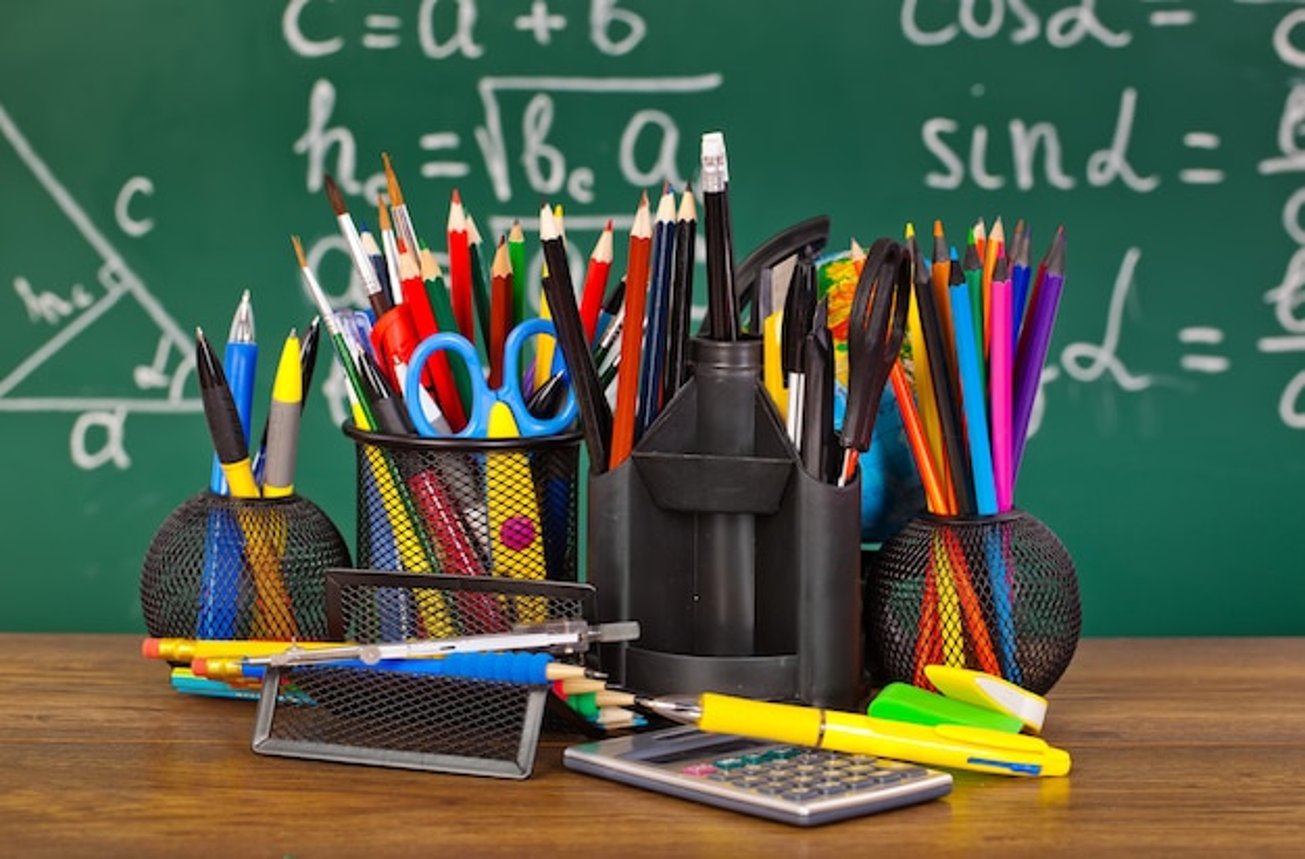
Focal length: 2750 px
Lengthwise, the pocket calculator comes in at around 12.3 centimetres.
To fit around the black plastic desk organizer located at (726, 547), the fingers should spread 10.0 centimetres.
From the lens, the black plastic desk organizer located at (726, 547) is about 99.1 centimetres away.
